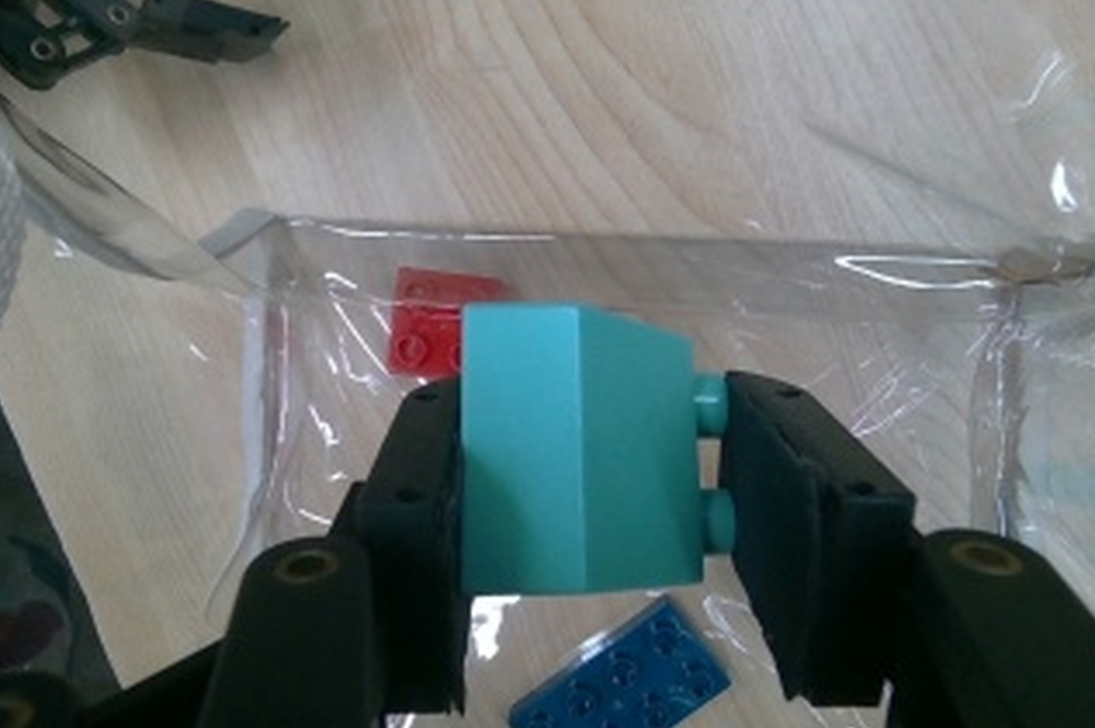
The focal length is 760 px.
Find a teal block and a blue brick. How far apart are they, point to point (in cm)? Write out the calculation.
Teal block: pixel (583, 521), depth ≈ 8.3 cm
Blue brick: pixel (649, 677), depth ≈ 23.0 cm
Gap across the image ≈ 8.1 cm
Depth gap = 23.0 − 8.3 = 14.7 cm
Distance = √(gap across the image² + depth gap²) = √(8.1² + 14.7²) = 16.8 cm
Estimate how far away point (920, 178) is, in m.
0.229
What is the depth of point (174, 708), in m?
0.063
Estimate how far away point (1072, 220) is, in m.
0.226
